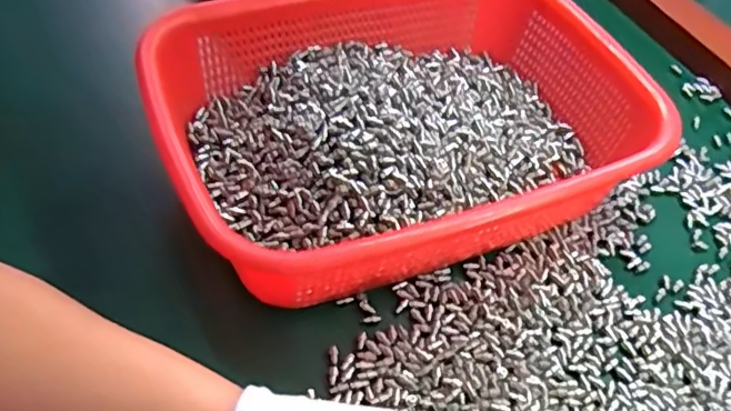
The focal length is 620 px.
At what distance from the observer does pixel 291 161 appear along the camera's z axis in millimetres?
362

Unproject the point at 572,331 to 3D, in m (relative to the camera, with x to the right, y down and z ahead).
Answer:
(0.117, 0.071, 0.345)

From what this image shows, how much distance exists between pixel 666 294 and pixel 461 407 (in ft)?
0.514

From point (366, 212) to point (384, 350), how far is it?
7.6 centimetres

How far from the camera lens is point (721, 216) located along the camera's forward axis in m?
0.415

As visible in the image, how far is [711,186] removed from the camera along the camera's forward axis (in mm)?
432

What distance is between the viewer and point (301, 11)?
419 mm

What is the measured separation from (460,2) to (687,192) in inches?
8.15

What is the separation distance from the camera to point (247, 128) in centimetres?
40.0

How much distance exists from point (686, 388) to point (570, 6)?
250mm

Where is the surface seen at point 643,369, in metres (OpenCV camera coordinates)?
(0.153, 0.090, 0.334)

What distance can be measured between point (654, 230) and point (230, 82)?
29.7 centimetres

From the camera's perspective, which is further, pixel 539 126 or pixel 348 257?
pixel 539 126

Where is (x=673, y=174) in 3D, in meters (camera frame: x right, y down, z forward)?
(0.216, -0.021, 0.434)

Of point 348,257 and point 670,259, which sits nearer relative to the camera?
point 348,257

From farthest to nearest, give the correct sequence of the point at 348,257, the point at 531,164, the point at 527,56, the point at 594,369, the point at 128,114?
1. the point at 128,114
2. the point at 527,56
3. the point at 531,164
4. the point at 594,369
5. the point at 348,257

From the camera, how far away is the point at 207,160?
0.389 metres

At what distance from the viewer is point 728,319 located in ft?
1.182

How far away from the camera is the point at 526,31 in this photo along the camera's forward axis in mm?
463

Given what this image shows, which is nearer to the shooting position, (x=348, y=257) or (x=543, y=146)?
(x=348, y=257)

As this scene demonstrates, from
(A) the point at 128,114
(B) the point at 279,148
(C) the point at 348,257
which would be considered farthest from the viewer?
(A) the point at 128,114

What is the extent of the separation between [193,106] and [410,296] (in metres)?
0.185

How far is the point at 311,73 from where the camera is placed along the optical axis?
0.411 m
